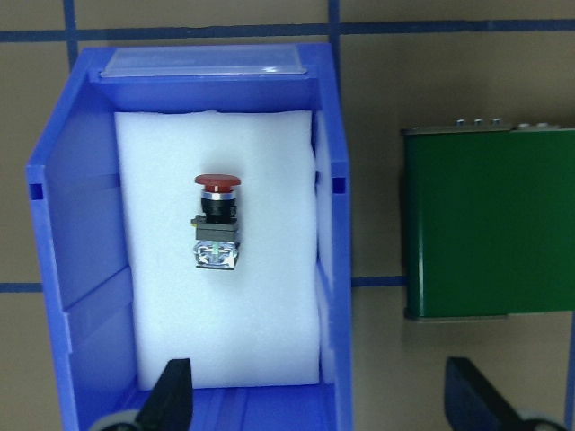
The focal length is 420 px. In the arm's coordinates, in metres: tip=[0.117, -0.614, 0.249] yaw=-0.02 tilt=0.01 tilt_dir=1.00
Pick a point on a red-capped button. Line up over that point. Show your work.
Red-capped button: pixel (216, 183)
Where the gripper would land: (304, 256)
Error right in the image: about -0.069 m
Error up in the image: about 0.068 m
Image right, in the arm's axes = (cos(yaw), sin(yaw)) = (cos(-0.02), sin(-0.02)) = (1.000, -0.020)
Image up, in the arm's axes = (-sin(yaw), cos(yaw)) = (0.020, 1.000)
Move = error right * image right + error up * image up = -0.069 * (1.000, -0.020) + 0.068 * (0.020, 1.000) = (-0.068, 0.069) m
Target = tip + move = (0.117, -0.614) + (-0.068, 0.069) = (0.049, -0.545) m
Distance to move = sqrt((-0.068)^2 + 0.069^2) = 0.097 m
Lined up already (within 0.02 m)? 0.097 >= 0.02, so no
